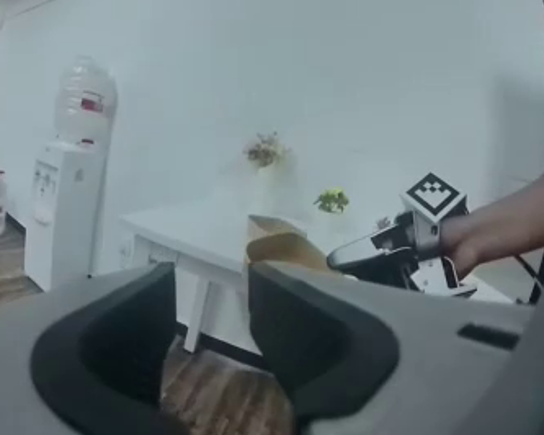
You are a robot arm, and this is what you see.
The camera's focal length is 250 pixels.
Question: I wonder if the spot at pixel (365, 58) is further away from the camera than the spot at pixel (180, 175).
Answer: no

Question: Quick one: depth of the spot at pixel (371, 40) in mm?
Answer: 876 millimetres

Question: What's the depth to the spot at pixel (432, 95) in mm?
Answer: 891 millimetres

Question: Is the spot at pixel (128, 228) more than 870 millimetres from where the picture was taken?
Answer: no

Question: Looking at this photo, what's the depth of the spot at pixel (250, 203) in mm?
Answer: 1077 millimetres

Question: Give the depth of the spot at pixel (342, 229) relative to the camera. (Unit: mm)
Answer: 1033 millimetres

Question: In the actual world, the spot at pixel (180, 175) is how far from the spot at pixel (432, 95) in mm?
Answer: 1175 millimetres

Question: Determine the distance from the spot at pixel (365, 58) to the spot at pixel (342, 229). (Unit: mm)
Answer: 721 millimetres

